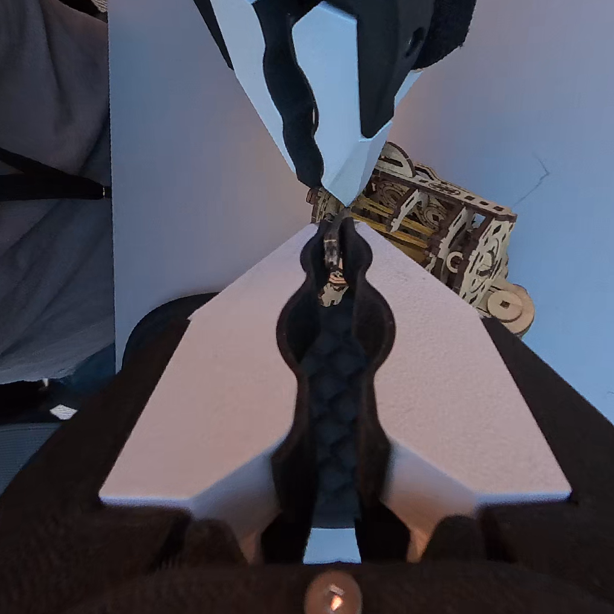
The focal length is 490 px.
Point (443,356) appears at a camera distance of 86 mm.
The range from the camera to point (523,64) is 243 mm.
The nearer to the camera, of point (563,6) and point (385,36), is point (385,36).
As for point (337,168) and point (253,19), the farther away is point (337,168).
